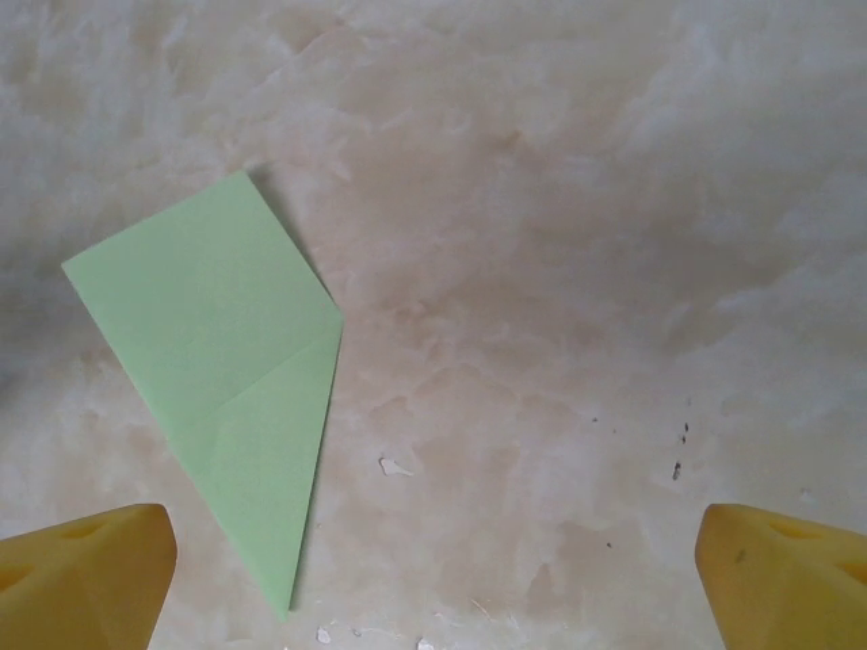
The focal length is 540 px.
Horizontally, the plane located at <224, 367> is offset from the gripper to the left.
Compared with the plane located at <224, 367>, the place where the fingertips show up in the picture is lower.
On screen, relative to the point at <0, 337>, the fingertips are lower.
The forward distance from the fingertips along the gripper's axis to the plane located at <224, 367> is 16.9 cm.
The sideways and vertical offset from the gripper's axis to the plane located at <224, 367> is 10.7 cm left and 6.3 cm down.
